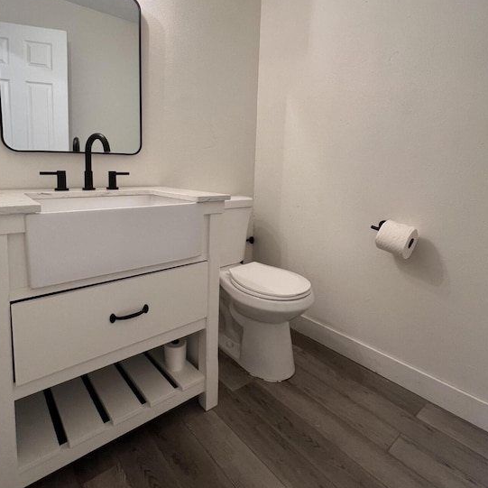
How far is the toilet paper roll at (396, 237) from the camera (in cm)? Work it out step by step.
Edge pixels: (376, 230), (415, 246)
Real size ≈ 18.0 cm
Size in the image = sqrt((415 - 376)^2 + (246 - 230)^2) = 42 px
Focal length ≈ 300 px
Depth = focal length * real size / size in the image = 300 * 18.0 / 42 = 128.6 cm
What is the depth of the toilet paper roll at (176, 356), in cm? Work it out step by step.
Edge pixels: (175, 340), (175, 373)
Real size ≈ 13.8 cm
Size in the image = 373 - 340 = 33 px
Depth = focal length * real size / size in the image = 300 * 13.8 / 33 = 125.5 cm
